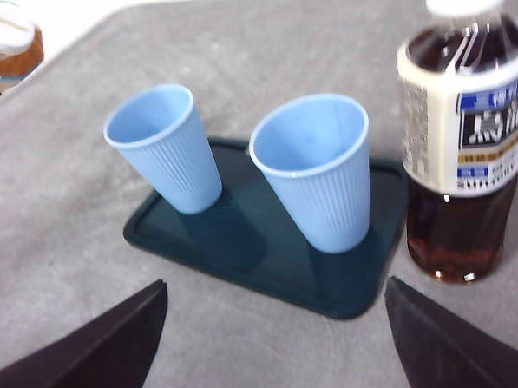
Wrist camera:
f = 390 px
Input: Seen from the wrist camera, should the robot steer its gripper right or left to retreat from the blue cup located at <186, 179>?
Output: right
Input: If an ultrasonic sensor beside the lens pinged both, which echo would return last: the dark tea bottle located at <468, 70> or the blue cup?
Output: the blue cup
Input: Sorting the dark tea bottle located at <468, 70> and the blue cup by pixel x in descending order, which comes first, the dark tea bottle located at <468, 70> or the blue cup?
Output: the dark tea bottle
Input: Someone says the blue cup is farther from the camera than the dark tea bottle located at <468, 70>. Are they right?
Output: yes
